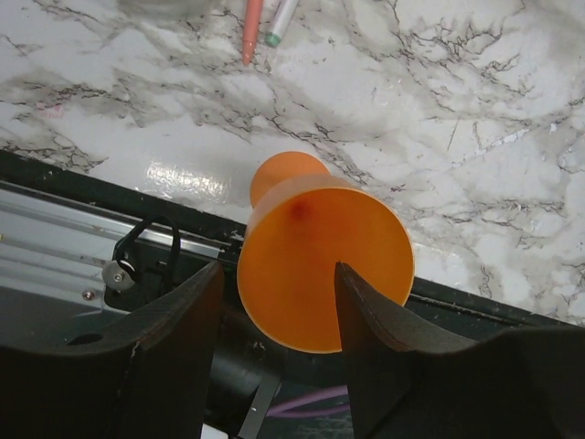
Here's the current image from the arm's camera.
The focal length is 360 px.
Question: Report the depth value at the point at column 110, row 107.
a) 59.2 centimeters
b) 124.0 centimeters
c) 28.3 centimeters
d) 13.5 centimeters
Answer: c

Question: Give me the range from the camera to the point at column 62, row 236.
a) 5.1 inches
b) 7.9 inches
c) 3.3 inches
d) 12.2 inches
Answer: d

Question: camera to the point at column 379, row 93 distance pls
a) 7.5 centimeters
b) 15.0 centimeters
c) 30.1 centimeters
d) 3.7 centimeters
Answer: c

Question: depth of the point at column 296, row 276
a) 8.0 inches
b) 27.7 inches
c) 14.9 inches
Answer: a

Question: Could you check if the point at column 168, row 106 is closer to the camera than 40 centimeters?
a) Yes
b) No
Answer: a

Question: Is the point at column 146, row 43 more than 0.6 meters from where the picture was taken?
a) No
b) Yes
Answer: a

